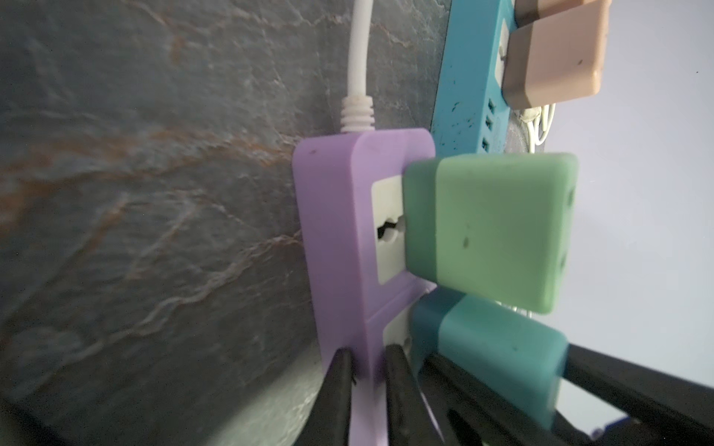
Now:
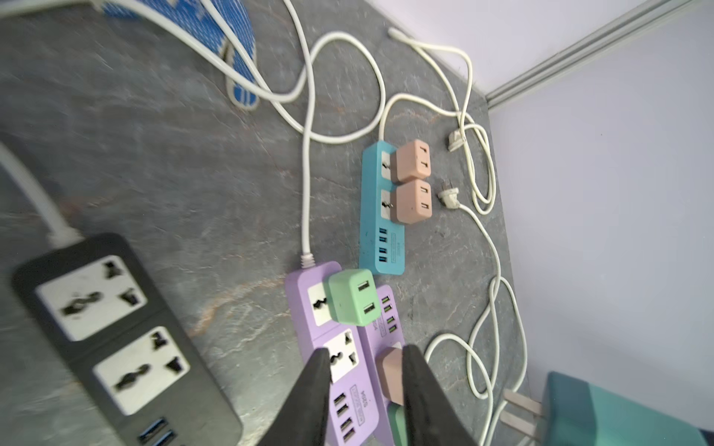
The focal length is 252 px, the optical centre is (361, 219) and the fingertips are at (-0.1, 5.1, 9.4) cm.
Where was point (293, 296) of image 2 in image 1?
[325, 197]
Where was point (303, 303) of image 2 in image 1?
[357, 220]
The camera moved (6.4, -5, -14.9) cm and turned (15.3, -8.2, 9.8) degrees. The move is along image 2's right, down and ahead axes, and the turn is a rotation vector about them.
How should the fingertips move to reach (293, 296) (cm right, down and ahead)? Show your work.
In image 1: (325, 197)
Lens distortion: small
Without the rotation = (325, 197) rotated by (-15.3, 8.2, -9.8) degrees = (364, 268)
Disparity in x = 364 - 293 = 71 px
Pixels from centre = 364 - 361 = 3 px
Depth = (focal length * move right - pixels from centre * move ahead) / disparity = (252 * 6.4 - 3 * (-14.9)) / 71 = (1612.8 - (-44.7)) / 71 = 1657.5 / 71 = 23.3 cm
Right of the camera ~ -6.3 cm
Down from the camera ~ 6.7 cm
Offset = (right, down, depth) - fingertips = (-6.3, 6.7, 23.3) - (-0.1, 5.1, 9.4) = (-6.2, 1.6, 13.9) cm
Between the fingers? no
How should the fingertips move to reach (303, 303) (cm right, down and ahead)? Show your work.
In image 1: (357, 220)
Lens distortion: small
Without the rotation = (357, 220) rotated by (-15.3, 8.2, -9.8) degrees = (400, 287)
Disparity in x = 400 - 303 = 97 px
Pixels from centre = 400 - 361 = 39 px
Depth = (focal length * move right - pixels from centre * move ahead) / disparity = (252 * 6.4 - 39 * (-14.9)) / 97 = (1612.8 - (-581.1)) / 97 = 2193.9 / 97 = 22.6 cm
Right of the camera ~ -5.3 cm
Down from the camera ~ 7.1 cm
Offset = (right, down, depth) - fingertips = (-5.3, 7.1, 22.6) - (-0.1, 5.1, 9.4) = (-5.2, 2.0, 13.2) cm
Between the fingers? no
